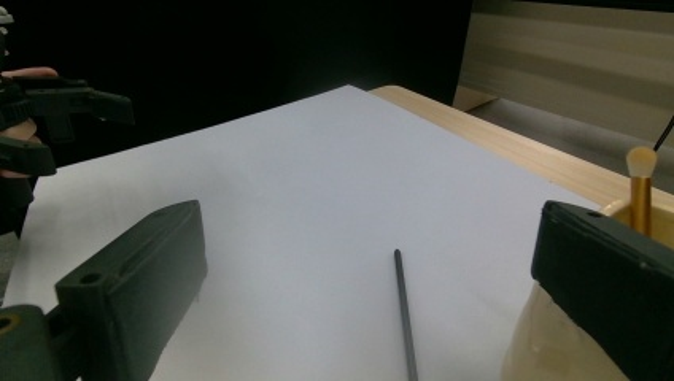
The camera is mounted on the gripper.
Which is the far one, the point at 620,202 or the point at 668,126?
point at 668,126

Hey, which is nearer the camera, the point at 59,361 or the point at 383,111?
point at 59,361

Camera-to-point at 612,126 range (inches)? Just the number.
47.7

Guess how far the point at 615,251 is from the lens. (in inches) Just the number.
2.5

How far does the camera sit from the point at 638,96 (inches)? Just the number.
44.0

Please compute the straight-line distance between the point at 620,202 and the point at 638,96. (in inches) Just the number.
51.8

